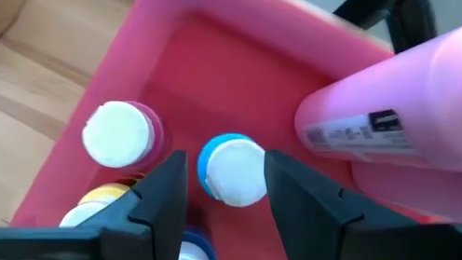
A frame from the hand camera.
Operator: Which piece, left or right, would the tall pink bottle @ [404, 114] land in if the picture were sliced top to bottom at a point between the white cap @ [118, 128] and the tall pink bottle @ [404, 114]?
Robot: right
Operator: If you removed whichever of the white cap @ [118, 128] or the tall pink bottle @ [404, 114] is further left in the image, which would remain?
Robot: the tall pink bottle
